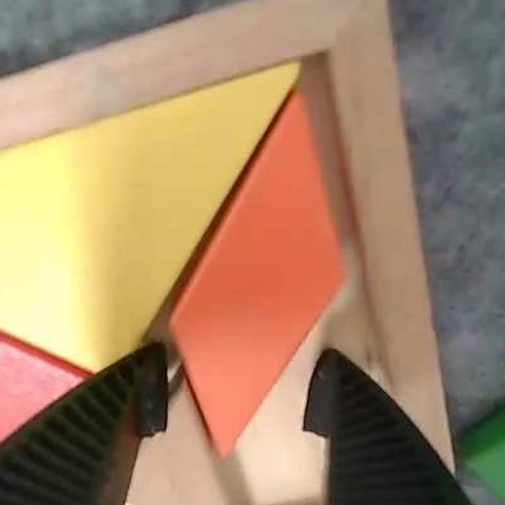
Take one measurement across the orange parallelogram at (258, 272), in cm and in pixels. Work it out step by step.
Real size ≈ 2.7 cm
Endpoints: (209, 244), (325, 310)
Size in pixels = √((325 − 209)² + (310 − 244)²) = 133 px
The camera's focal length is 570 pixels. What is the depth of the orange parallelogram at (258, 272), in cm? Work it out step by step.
Distance = focal length × real size / size in pixels = 570 × 2.7 / 133 = 11.6 cm
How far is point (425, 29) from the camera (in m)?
0.096
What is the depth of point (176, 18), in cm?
9.7
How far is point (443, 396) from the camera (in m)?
0.126
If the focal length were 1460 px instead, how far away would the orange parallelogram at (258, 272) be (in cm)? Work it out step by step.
Distance = focal length × real size / size in pixels = 1460 × 2.7 / 133 = 29.6 cm
